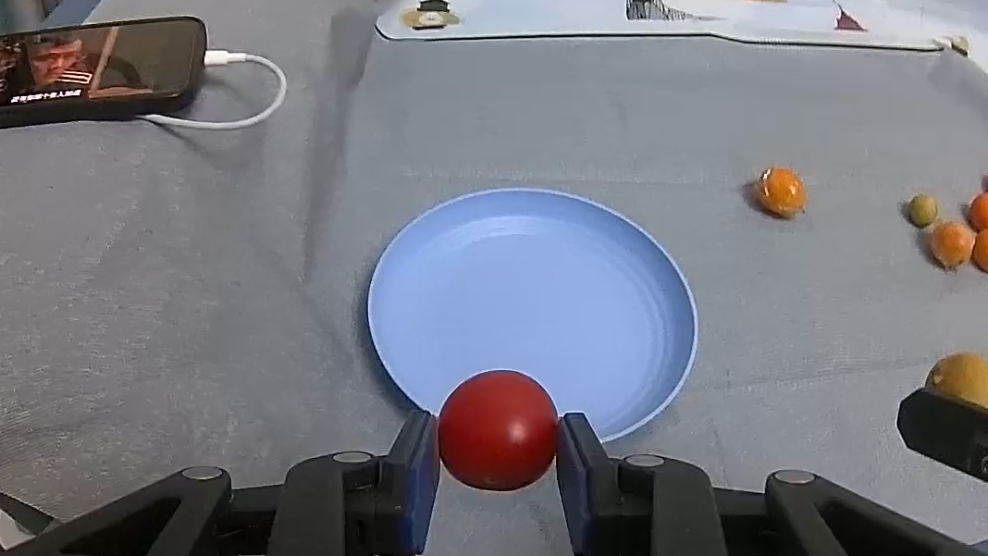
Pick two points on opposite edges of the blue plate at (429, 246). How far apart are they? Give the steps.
Real size ≈ 20.5 cm
Edges: (369, 283), (698, 334)
Apparent size = √((698 − 369)² + (334 − 283)²) = 333 px
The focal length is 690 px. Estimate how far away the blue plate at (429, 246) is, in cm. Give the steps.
Distance = focal length × real size / apparent size = 690 × 20.5 / 333 = 42.5 cm
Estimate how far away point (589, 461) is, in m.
0.114
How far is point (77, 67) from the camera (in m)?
0.308
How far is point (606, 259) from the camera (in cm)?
46.5
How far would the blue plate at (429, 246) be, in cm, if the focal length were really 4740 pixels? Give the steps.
Distance = focal length × real size / apparent size = 4740 × 20.5 / 333 = 291.8 cm
